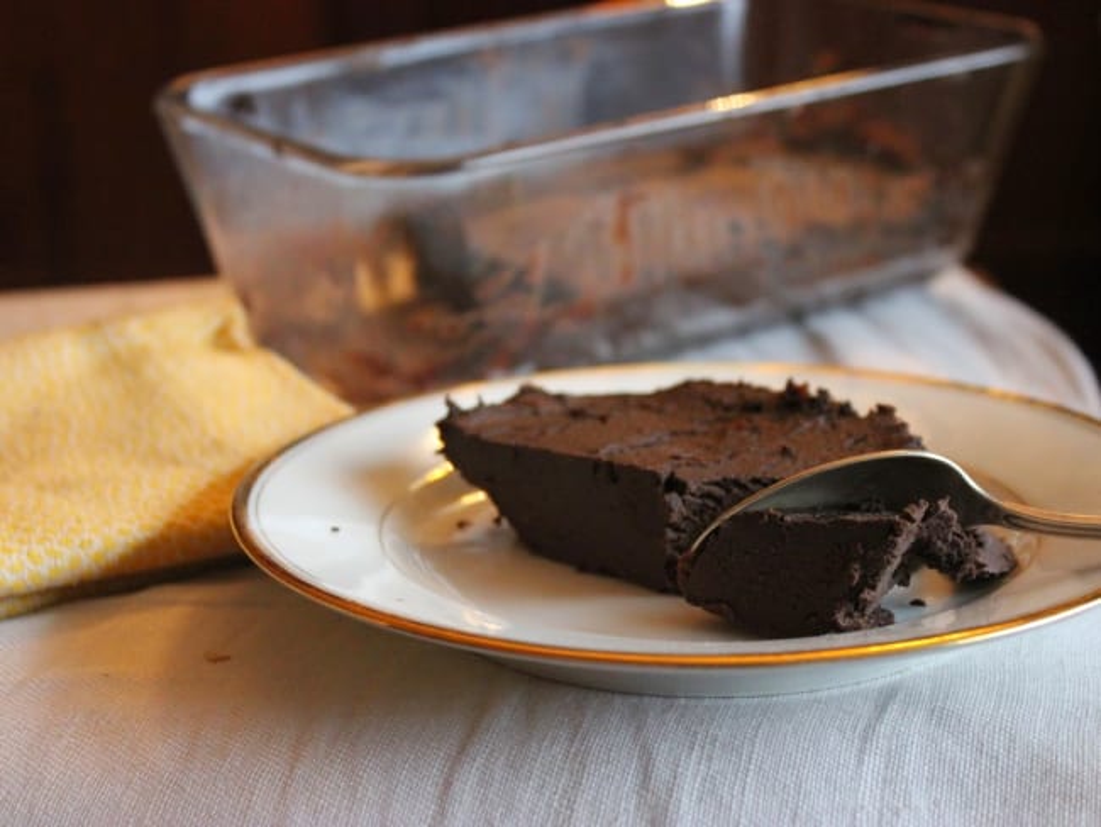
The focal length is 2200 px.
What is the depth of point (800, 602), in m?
0.415
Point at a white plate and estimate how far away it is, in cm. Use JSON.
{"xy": [625, 634], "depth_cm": 43.1}
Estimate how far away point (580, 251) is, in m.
0.605
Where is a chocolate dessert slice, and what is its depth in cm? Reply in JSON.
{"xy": [647, 465], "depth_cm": 44.4}
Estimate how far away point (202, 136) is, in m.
0.591
